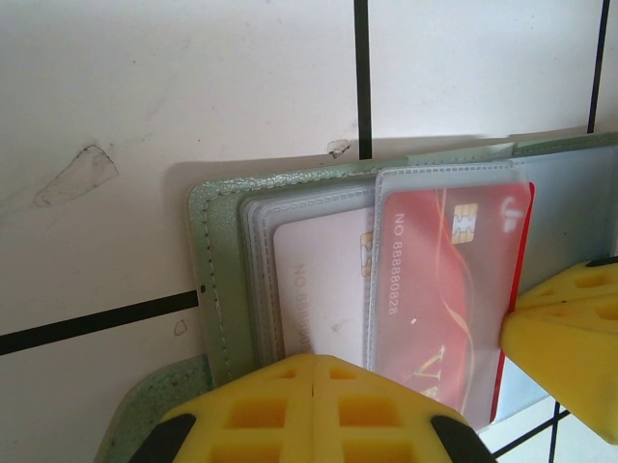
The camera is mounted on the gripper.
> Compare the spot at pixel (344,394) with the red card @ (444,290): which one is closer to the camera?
The spot at pixel (344,394) is in front.
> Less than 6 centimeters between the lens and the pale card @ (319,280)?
no
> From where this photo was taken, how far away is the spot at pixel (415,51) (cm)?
Maybe 9.8 centimeters.
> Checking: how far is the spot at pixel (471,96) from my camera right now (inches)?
Its depth is about 4.3 inches.
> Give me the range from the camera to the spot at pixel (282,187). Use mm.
I'd say 88 millimeters.
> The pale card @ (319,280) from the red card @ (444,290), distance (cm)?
Approximately 4.1 centimeters.
